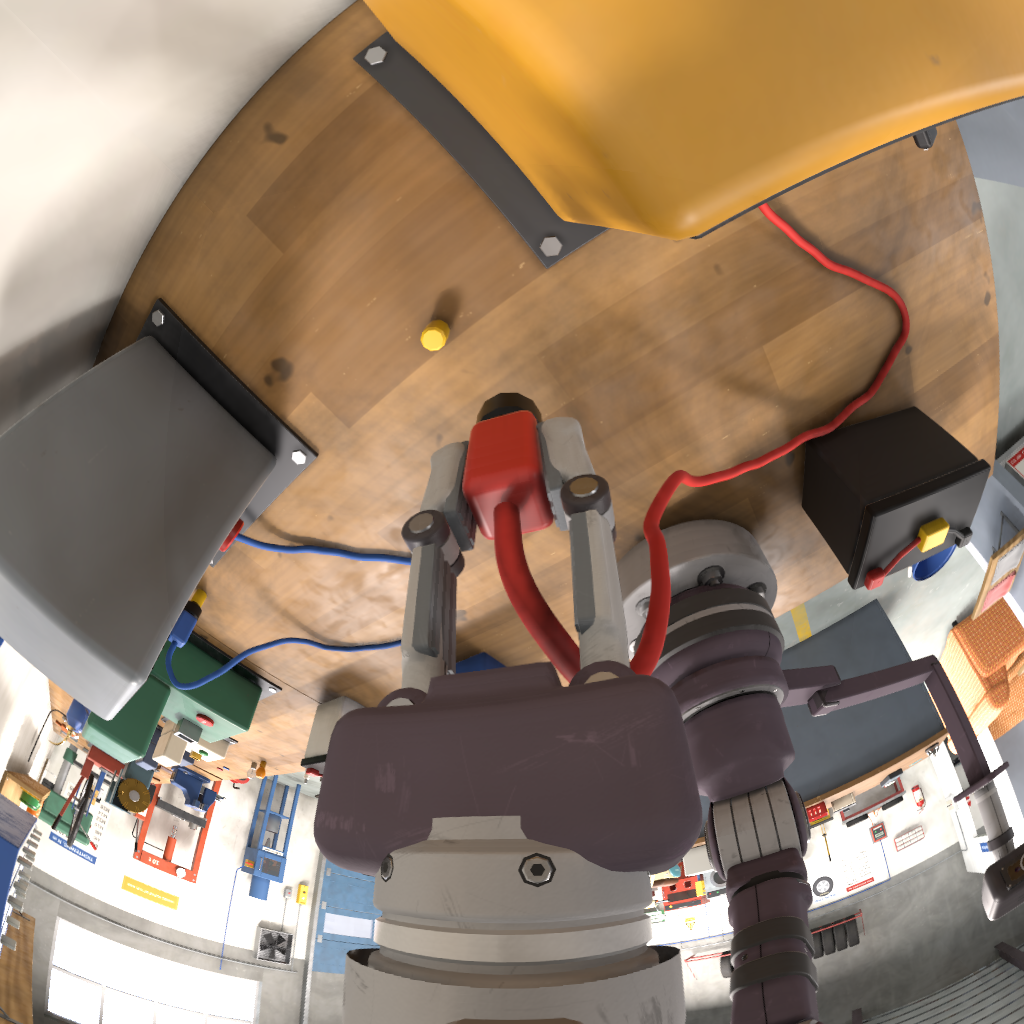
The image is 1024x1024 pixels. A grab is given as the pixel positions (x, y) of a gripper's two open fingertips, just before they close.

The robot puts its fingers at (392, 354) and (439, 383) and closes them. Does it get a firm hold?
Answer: No

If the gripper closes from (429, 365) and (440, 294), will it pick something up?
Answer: Yes

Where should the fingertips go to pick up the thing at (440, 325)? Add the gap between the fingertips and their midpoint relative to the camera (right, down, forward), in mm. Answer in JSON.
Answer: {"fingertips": [[412, 317], [462, 345]], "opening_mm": 38, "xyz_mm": [-48, -116, 266]}

